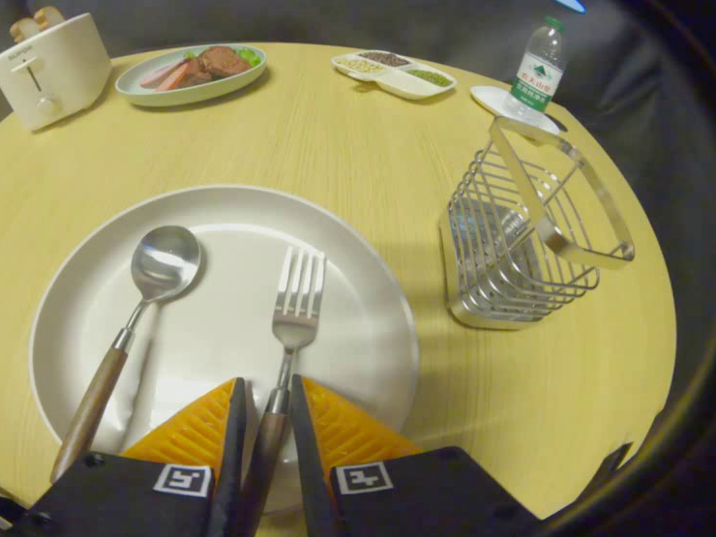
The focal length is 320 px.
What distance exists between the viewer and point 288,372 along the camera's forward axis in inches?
6.33

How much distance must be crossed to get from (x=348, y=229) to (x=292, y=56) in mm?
439

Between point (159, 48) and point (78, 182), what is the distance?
58.3 cm

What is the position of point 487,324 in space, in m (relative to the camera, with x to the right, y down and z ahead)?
(0.091, 0.043, 0.204)

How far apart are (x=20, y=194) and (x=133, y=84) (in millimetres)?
253

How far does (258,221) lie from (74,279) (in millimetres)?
137

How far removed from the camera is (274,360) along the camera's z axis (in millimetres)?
173

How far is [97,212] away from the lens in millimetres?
205

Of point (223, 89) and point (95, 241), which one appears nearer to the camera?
point (95, 241)

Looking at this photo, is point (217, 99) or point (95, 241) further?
point (217, 99)

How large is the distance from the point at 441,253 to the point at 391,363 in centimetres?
11.2

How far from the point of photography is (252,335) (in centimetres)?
17.8

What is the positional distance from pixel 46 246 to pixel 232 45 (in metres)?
0.436

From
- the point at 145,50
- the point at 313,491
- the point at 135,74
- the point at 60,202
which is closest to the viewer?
the point at 313,491

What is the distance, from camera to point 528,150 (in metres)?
0.359

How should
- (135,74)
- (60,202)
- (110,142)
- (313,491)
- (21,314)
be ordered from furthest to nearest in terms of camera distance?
(135,74) > (110,142) > (60,202) > (21,314) > (313,491)

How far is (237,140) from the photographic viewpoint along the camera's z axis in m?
0.274

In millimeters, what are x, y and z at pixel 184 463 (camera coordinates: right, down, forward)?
(-45, 68, 66)

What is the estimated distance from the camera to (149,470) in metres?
0.053

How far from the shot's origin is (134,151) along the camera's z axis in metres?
0.249

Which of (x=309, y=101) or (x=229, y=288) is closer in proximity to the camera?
(x=229, y=288)

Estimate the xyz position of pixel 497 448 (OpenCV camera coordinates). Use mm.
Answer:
(110, 141, 173)

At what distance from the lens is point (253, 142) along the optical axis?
0.276 meters
